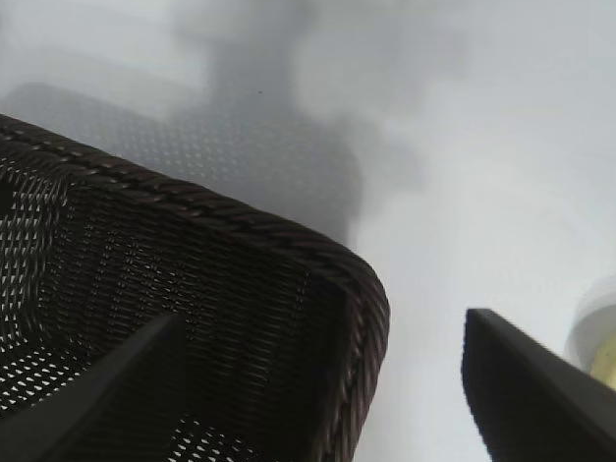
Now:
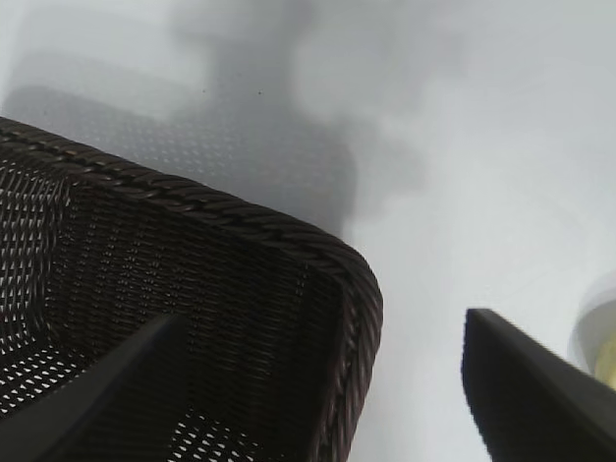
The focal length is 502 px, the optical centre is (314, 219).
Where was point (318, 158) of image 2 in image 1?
[321, 164]
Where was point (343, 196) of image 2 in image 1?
[345, 202]
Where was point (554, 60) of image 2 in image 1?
[560, 71]
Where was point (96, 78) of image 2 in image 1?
[98, 76]
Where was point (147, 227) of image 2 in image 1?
[146, 229]
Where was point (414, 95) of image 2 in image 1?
[419, 103]
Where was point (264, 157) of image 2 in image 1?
[267, 161]
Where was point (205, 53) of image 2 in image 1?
[209, 55]
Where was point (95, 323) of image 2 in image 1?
[91, 326]
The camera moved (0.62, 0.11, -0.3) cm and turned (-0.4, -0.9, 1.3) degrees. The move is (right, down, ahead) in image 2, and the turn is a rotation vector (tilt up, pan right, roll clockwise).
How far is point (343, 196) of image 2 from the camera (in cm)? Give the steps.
Same point in image 1: (345, 202)
Lens distortion: small
With the camera's turn undone = (345, 202) rotated by (0.4, 0.9, -1.3) degrees = (352, 198)
Shift in x = 352 - 343 = 9 px, too small to triangulate
Depth ≈ 32.2 cm
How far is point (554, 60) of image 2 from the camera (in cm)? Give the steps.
Same point in image 1: (560, 71)
Lens distortion: small
With the camera's turn undone = (560, 71) rotated by (0.4, 0.9, -1.3) degrees = (567, 60)
Shift in x = 567 - 554 = 13 px
Pixels from centre = 567 - 314 = 253 px
Depth = (focal length * move right - pixels from centre * move ahead) / shift = (502 * 0.62 - 253 * (-0.3)) / 13 = (311.24 - (-75.9)) / 13 = 387.14 / 13 = 29.8 cm
